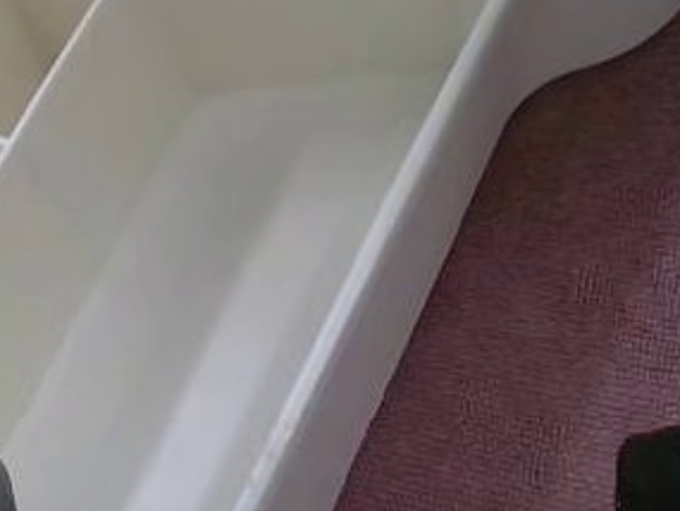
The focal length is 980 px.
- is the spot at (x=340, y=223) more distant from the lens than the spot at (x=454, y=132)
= Yes
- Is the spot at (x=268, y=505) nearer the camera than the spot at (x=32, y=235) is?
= Yes
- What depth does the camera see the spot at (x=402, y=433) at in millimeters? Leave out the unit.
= 158
